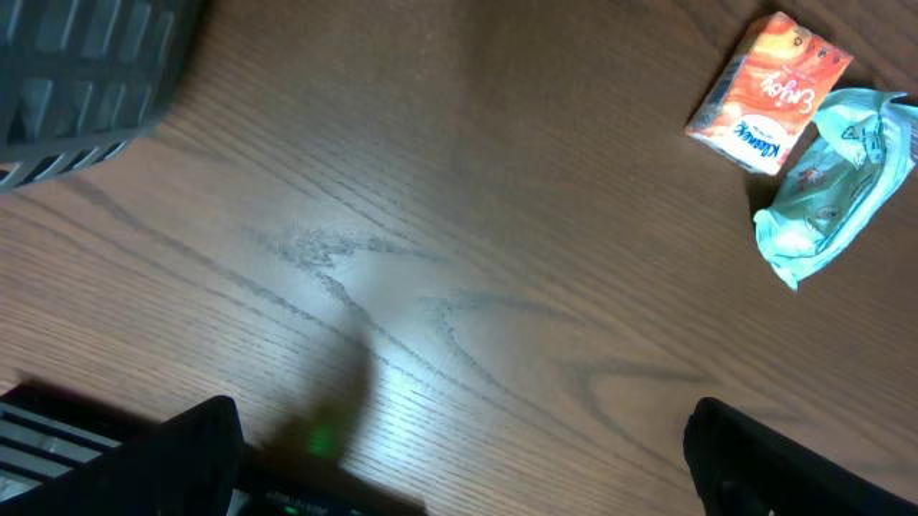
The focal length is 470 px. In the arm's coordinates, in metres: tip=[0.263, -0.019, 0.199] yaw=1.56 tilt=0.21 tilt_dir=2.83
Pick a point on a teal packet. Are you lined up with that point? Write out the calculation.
Teal packet: pixel (852, 169)
Where the gripper would land: (440, 225)
Error right in the image ≈ 0.239 m
Error up in the image ≈ 0.042 m
Image right, in the arm's axes = (cos(yaw), sin(yaw)) = (cos(1.56), sin(1.56)) = (0.011, 1.000)
Image up, in the arm's axes = (-sin(yaw), cos(yaw)) = (-1.000, 0.011)
Move = error right × image right + error up × image up = 0.239 × (0.011, 1.000) + 0.042 × (-1.000, 0.011) = (-0.039, 0.239) m
New position = tip + move = (0.263, -0.019) + (-0.039, 0.239) = (0.224, 0.220) m
Distance to move = √((-0.039)² + 0.239²) = 0.242 m
Lined up (within 0.02 m)? 0.242 ≥ 0.02, so no
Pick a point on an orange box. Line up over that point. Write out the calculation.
Orange box: pixel (785, 66)
Where the gripper would land: (440, 225)
Error right in the image ≈ 0.188 m
Error up in the image ≈ 0.096 m
Image right, in the arm's axes = (cos(yaw), sin(yaw)) = (cos(1.56), sin(1.56)) = (0.011, 1.000)
Image up, in the arm's axes = (-sin(yaw), cos(yaw)) = (-1.000, 0.011)
Move = error right × image right + error up × image up = 0.188 × (0.011, 1.000) + 0.096 × (-1.000, 0.011) = (-0.094, 0.189) m
New position = tip + move = (0.263, -0.019) + (-0.094, 0.189) = (0.169, 0.170) m
Distance to move = √((-0.094)² + 0.189²) = 0.211 m
Lined up before the move (within 0.02 m)? 0.211 ≥ 0.02, so no
